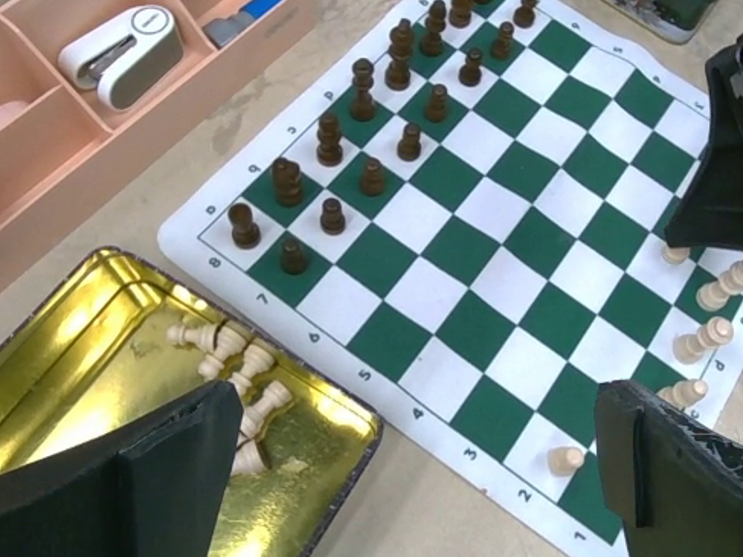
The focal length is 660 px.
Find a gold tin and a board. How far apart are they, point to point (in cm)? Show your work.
Gold tin: pixel (87, 368), depth ≈ 34.8 cm
Board: pixel (492, 296), depth ≈ 40.1 cm
Difference in the image plane ≈ 22.2 cm
Depth difference = 40.1 - 34.8 = 5.3 cm
Distance = √(difference in the image plane² + depth difference²) = √(22.2² + 5.3²) = 22.8 cm
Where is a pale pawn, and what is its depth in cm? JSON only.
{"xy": [713, 334], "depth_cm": 36.6}
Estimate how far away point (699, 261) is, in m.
0.43
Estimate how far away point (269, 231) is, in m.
0.40
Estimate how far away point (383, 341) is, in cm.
38.0
